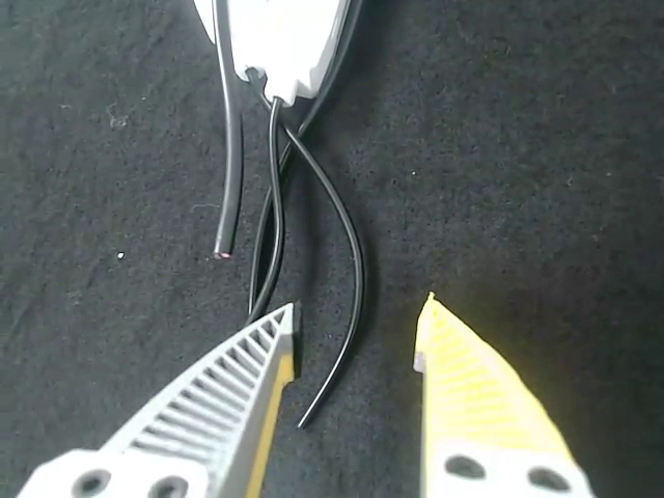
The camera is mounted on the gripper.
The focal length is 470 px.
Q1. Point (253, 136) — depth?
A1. about 6.7 inches

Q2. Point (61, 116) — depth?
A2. about 7.8 inches

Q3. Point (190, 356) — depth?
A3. about 6.5 inches

